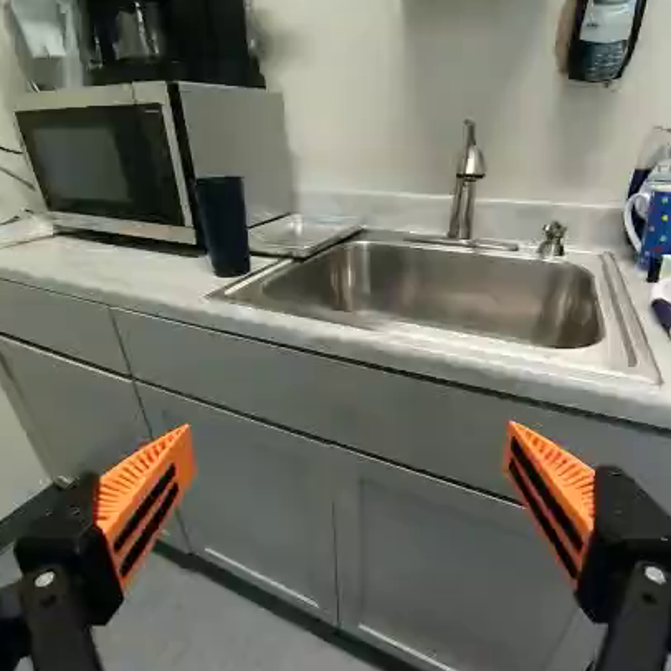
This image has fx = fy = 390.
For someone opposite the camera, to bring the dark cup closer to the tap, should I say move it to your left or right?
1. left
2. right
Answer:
1
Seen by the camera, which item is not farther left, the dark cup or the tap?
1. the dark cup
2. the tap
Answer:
2
